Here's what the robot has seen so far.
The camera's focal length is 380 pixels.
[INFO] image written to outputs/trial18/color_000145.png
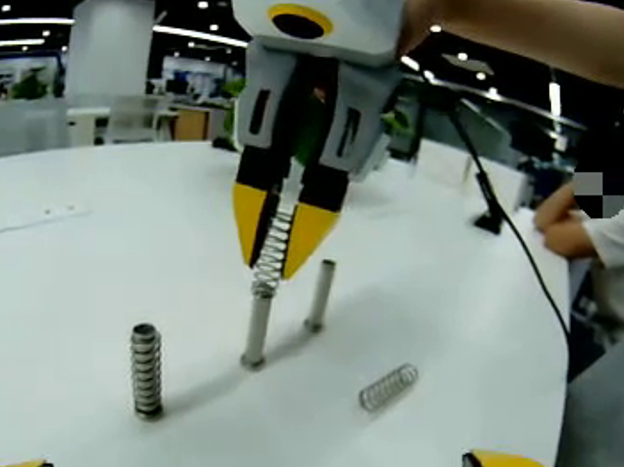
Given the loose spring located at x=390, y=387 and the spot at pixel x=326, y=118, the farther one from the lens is the loose spring located at x=390, y=387.
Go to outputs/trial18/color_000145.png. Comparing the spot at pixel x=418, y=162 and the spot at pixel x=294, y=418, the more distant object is the spot at pixel x=418, y=162.
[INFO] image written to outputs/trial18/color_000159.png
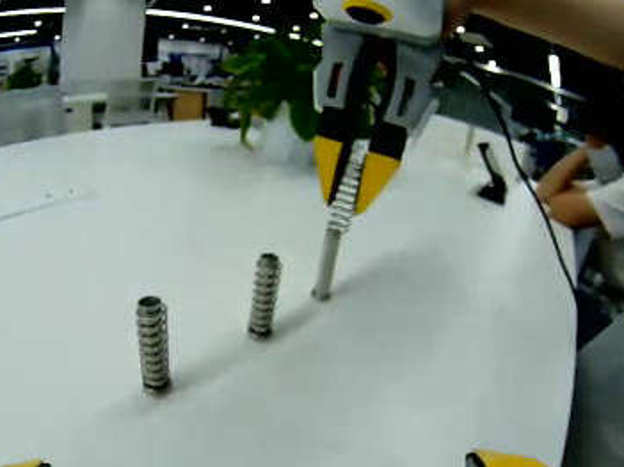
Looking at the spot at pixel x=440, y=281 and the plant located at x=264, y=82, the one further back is the plant located at x=264, y=82.
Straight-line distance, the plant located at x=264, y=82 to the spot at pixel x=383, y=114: 0.50 m.
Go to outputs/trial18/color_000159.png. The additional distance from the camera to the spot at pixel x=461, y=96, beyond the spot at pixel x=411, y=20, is 5.09 m.
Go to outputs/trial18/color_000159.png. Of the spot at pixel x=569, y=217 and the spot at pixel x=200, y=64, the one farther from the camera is the spot at pixel x=200, y=64.
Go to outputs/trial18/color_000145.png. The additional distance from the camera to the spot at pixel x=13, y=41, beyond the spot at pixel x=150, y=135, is 1.25 m.
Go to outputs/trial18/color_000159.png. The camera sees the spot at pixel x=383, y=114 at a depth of 0.24 m.
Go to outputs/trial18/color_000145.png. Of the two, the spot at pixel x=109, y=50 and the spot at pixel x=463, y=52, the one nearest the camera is the spot at pixel x=109, y=50.
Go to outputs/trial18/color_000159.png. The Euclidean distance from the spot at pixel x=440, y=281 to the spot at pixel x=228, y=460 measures 0.29 m.
